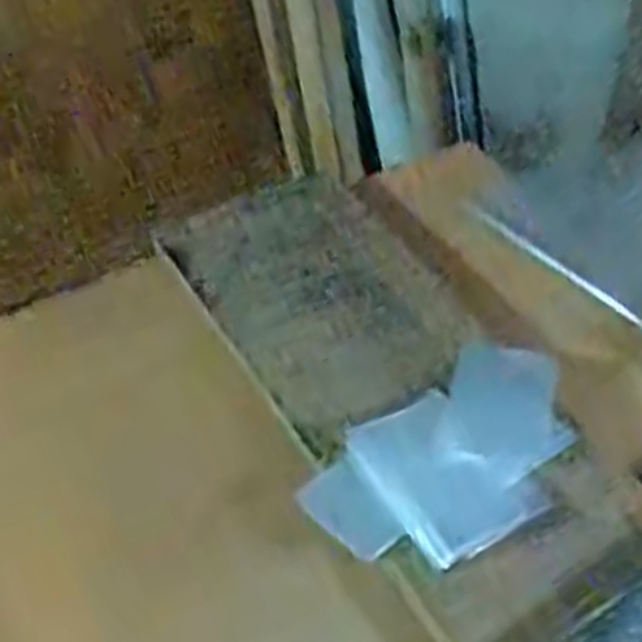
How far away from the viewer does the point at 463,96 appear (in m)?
1.35

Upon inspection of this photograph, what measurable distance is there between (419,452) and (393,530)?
0.178 feet

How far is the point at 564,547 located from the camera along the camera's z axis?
23.05 inches

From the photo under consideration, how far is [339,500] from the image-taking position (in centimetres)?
60.7

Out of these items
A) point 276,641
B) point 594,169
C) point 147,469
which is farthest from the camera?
point 594,169

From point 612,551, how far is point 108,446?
0.34 metres

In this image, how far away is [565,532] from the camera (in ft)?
1.94

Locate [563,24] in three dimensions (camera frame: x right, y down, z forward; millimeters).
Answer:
(294, -361, 1224)

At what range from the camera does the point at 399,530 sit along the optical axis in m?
0.59

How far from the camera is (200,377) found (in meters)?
0.70

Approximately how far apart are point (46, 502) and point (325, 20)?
1038 millimetres

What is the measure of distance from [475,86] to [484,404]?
0.79 metres

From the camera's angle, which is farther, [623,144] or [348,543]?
[623,144]

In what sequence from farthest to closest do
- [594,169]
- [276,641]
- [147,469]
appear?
[594,169], [147,469], [276,641]

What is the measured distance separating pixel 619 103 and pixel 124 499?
0.58 metres

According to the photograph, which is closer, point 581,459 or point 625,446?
point 581,459

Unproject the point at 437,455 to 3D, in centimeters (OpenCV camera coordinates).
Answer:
(7.2, 8.3, 61.9)

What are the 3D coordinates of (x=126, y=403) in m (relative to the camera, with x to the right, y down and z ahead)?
(-0.131, 0.056, 0.694)

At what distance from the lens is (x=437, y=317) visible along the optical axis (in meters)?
0.73

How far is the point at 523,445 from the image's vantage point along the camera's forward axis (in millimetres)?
629

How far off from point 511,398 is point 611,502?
0.305 feet

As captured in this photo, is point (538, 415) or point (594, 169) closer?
point (538, 415)

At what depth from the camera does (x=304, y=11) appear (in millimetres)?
1559
